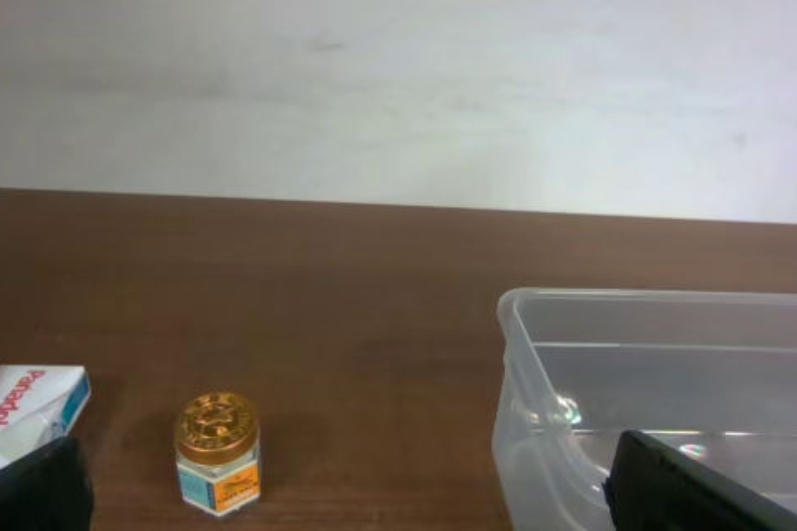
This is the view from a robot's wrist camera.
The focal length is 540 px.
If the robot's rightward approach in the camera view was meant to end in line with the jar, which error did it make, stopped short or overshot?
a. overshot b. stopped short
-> a
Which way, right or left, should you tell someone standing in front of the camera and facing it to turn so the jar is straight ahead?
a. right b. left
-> a
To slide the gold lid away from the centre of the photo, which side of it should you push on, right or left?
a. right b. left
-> a
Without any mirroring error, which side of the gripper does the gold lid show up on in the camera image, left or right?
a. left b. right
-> a
